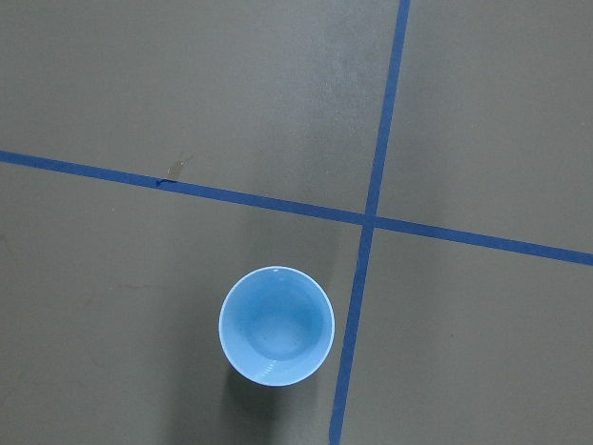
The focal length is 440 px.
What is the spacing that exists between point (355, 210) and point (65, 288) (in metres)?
0.262

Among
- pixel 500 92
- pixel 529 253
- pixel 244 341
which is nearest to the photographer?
pixel 244 341

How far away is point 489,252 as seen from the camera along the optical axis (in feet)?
1.254

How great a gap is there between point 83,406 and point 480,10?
0.507 metres

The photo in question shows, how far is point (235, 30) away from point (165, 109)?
10.3 centimetres

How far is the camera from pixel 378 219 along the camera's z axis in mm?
389

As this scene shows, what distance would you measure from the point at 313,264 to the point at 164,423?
17.9cm

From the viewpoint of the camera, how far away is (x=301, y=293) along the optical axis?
36.2 centimetres

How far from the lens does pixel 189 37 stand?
0.422 m

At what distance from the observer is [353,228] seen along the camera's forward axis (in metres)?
0.388

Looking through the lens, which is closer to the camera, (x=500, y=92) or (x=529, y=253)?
(x=529, y=253)

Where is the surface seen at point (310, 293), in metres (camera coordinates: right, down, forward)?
(0.010, 0.053, 0.333)

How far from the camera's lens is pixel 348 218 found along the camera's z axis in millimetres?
389

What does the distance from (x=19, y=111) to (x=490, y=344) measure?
473 mm

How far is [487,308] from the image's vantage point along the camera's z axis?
0.374 metres

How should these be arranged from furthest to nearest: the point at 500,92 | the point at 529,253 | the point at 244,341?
the point at 500,92
the point at 529,253
the point at 244,341

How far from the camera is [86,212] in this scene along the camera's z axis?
39.3 cm

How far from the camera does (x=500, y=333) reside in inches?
14.56

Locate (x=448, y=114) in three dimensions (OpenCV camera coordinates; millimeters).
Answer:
(140, -99, 405)

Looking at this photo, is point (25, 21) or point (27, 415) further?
point (25, 21)

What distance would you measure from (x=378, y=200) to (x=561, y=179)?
164mm

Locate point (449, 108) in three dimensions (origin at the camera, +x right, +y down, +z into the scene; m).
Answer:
(0.141, -0.106, 0.406)
